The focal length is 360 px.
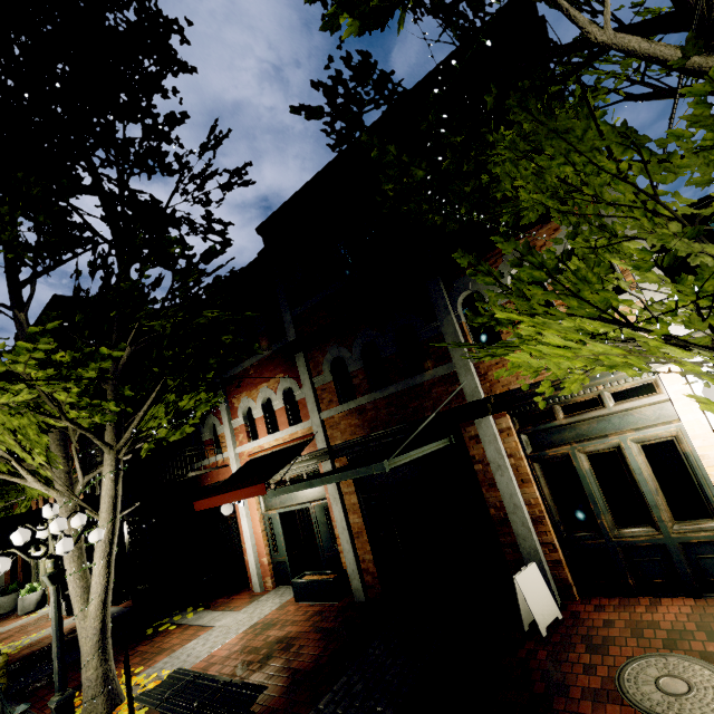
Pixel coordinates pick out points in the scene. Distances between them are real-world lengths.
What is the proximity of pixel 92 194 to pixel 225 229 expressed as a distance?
13.1ft

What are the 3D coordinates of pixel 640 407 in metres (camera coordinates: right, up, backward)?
(4.31, -0.77, -5.41)

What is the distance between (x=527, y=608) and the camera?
5332 mm

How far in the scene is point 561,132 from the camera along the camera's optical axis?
2.17 metres

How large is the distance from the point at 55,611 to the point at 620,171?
8.97 m

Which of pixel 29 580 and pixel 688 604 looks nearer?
pixel 688 604

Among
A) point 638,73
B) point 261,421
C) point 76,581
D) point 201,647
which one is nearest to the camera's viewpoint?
point 638,73

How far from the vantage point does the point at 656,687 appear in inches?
145

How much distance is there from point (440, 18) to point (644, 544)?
731 cm

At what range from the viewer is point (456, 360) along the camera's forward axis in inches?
266

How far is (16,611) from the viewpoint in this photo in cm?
1878

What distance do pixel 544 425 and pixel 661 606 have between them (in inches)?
109

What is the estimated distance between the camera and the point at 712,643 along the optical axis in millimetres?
4102

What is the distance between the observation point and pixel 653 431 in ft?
17.3

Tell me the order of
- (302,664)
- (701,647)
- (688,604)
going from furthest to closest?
(302,664), (688,604), (701,647)

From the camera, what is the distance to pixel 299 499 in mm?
10227

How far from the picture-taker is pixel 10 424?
6.09 meters

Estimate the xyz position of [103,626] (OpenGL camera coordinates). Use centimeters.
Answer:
(-467, -495, -656)

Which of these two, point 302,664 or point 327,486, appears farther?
point 327,486

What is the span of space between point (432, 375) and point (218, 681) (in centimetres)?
594

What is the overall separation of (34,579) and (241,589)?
16727 millimetres

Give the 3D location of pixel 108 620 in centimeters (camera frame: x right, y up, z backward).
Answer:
(-465, -494, -668)

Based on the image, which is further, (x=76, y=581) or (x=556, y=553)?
(x=76, y=581)
